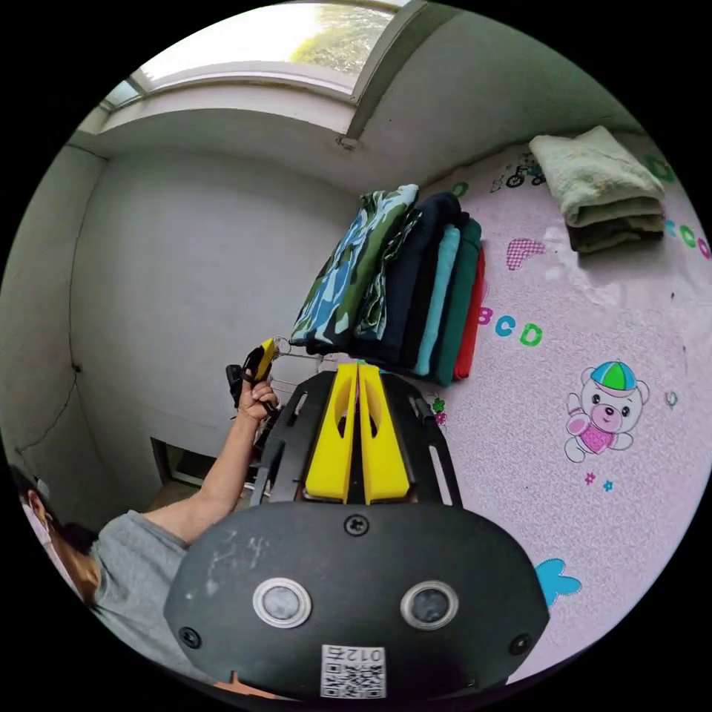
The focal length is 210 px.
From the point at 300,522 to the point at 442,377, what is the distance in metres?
0.403

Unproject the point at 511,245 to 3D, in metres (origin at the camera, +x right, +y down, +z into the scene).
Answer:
(0.370, -0.279, 0.371)

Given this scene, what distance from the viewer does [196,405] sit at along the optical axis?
4.794ft

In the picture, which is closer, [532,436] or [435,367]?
[532,436]

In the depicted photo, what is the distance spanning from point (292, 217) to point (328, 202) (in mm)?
262

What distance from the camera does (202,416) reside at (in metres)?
1.531

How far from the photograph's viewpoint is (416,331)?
0.338 m

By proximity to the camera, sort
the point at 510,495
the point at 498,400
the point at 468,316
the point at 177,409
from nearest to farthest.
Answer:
the point at 510,495, the point at 498,400, the point at 468,316, the point at 177,409

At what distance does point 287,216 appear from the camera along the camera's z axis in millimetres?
1100

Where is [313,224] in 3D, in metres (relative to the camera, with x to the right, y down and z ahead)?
(-0.294, -0.910, 1.183)

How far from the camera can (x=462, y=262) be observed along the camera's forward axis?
397 mm

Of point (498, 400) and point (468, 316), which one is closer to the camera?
point (498, 400)

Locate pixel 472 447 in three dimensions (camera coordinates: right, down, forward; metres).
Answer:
(0.231, 0.173, 0.361)

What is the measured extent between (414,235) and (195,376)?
69.27 inches

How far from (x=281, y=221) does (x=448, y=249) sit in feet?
3.937

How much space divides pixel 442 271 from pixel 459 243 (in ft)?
0.394

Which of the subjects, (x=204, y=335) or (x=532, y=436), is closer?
(x=532, y=436)

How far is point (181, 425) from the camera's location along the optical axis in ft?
4.877

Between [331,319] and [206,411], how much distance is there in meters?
1.858

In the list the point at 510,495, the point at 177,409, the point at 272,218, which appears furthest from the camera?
the point at 177,409

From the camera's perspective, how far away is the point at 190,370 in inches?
51.70

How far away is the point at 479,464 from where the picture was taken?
1.095 ft

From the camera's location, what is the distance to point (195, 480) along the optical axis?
2182mm
